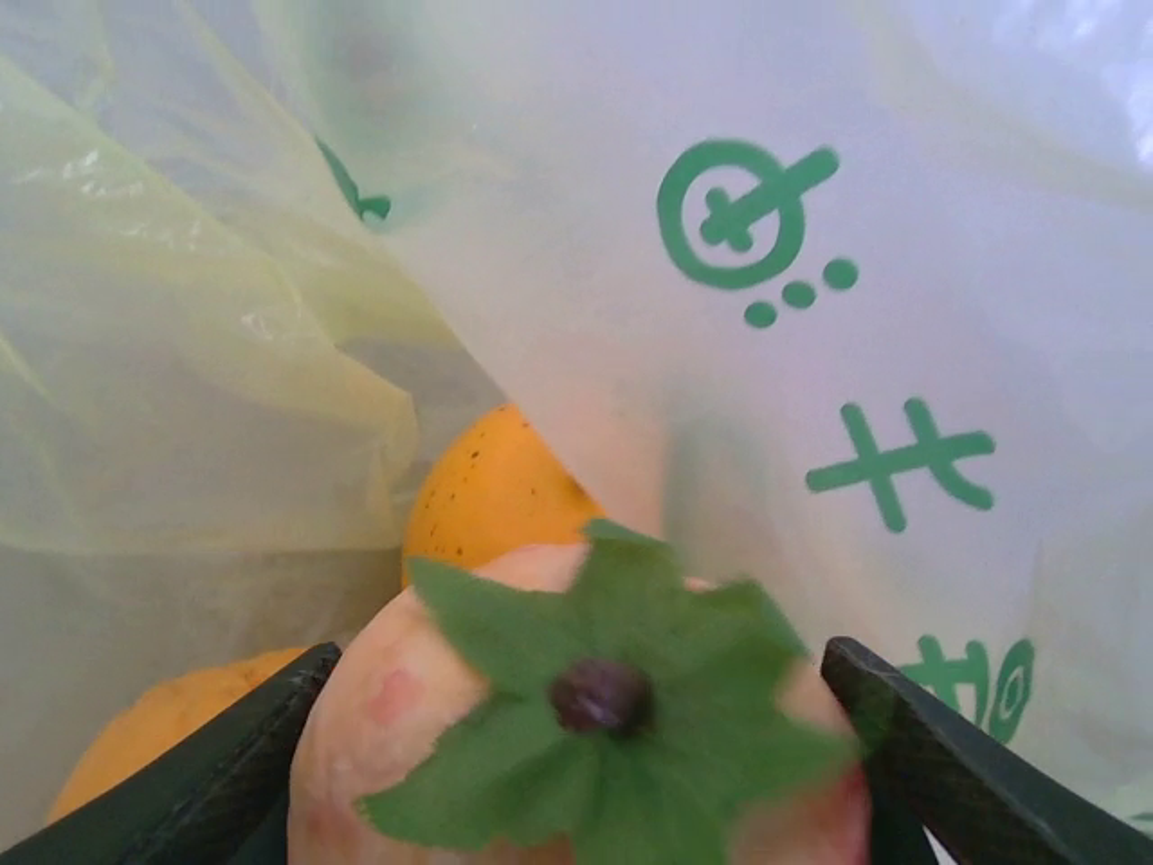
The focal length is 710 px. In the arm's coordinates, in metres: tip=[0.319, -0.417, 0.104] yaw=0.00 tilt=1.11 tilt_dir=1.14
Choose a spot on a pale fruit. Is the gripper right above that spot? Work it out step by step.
Pale fruit: pixel (595, 721)
Where the gripper would land: (584, 678)
Gap right in the image ≈ -0.015 m
Gap up in the image ≈ -0.008 m
Image right, in the arm's axes = (cos(yaw), sin(yaw)) = (cos(0.00), sin(0.00)) = (1.000, 0.000)
Image up, in the arm's axes = (-sin(yaw), cos(yaw)) = (0.000, 1.000)
Move = gap right × image right + gap up × image up = -0.015 × (1.000, 0.000) + (-0.008) × (0.000, 1.000) = (-0.015, -0.008) m
Goal = tip + move = (0.319, -0.417) + (-0.015, -0.008) = (0.304, -0.425) m
Distance to move = √((-0.015)² + (-0.008)²) = 0.017 m
Lined up (within 0.02 m)? 0.017 < 0.02, so yes
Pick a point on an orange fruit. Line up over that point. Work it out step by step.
Orange fruit: pixel (487, 505)
Where the gripper would land: (584, 678)
Gap right in the image ≈ 0.006 m, ignoring height (the point only appears left of the landing spot because of the viewpoint)
Gap up in the image ≈ 0.037 m
Image right, in the arm's axes = (cos(yaw), sin(yaw)) = (cos(0.00), sin(0.00)) = (1.000, 0.000)
Image up, in the arm's axes = (-sin(yaw), cos(yaw)) = (0.000, 1.000)
Move = gap right × image right + gap up × image up = 0.006 × (1.000, 0.000) + 0.037 × (0.000, 1.000) = (0.006, 0.037) m
Goal = tip + move = (0.319, -0.417) + (0.006, 0.037) = (0.325, -0.380) m
Distance to move = √(0.006² + 0.037²) = 0.037 m
Already lined up (within 0.02 m)? 0.037 ≥ 0.02, so no
